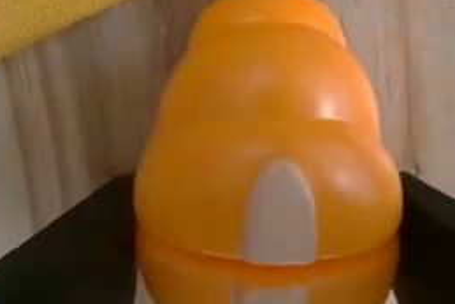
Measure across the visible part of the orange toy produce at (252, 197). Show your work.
True size: about 3.9 cm
Endpoints: (136, 197), (401, 197)
Apparent size = 401 - 136 = 265 px
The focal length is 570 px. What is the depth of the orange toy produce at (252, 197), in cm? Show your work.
Distance from the camera = focal length * true size / apparent size = 570 * 3.9 / 265 = 8.4 cm
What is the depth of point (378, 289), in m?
0.085
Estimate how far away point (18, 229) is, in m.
0.112
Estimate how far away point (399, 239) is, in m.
0.092
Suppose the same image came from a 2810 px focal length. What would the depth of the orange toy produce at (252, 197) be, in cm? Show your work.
Distance from the camera = focal length * true size / apparent size = 2810 * 3.9 / 265 = 41.4 cm
